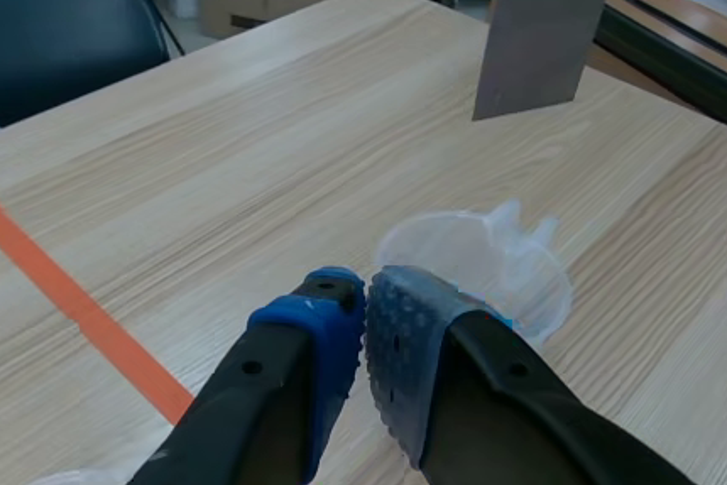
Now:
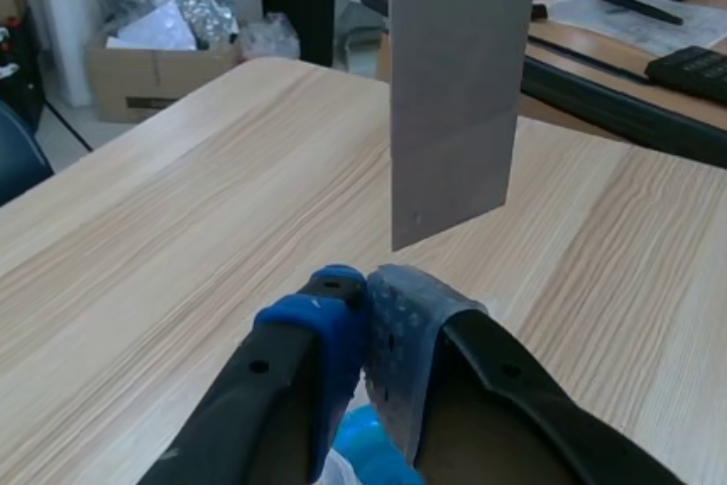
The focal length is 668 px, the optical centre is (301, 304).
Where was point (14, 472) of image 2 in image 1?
[112, 295]
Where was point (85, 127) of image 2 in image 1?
[186, 38]
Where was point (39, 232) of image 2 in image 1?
[153, 107]
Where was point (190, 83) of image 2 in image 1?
[294, 11]
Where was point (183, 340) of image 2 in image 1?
[268, 218]
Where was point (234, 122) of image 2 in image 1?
[342, 40]
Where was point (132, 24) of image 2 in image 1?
out of view
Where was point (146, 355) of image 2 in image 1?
[234, 224]
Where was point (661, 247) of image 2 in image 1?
[725, 219]
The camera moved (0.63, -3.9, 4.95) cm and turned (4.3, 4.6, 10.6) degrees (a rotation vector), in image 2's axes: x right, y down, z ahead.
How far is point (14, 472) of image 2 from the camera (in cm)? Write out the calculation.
In image 1: (112, 295)
Lens distortion: small
Corrected for the turn = (112, 295) rotated by (-4.3, -4.6, -10.6) degrees = (58, 386)
Disparity in y = 386 − 472 = -86 px
Pixels from centre = 386 − 304 = 82 px
Depth = (focal length × move down − pixels from centre × move ahead) / disparity = (668 × (-3.9) − 82 × 4.95) / (-86) = (-2605.2 − 405.9) / (-86) = -3011.1 / (-86) = 35.0 cm
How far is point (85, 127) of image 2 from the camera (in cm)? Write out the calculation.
In image 1: (186, 38)
Lens distortion: small
Corrected for the turn = (186, 38) rotated by (-4.3, -4.6, -10.6) degrees = (91, 120)
Disparity in y = 120 − 127 = -7 px, too small to triangulate
Depth ≈ 223.0 cm
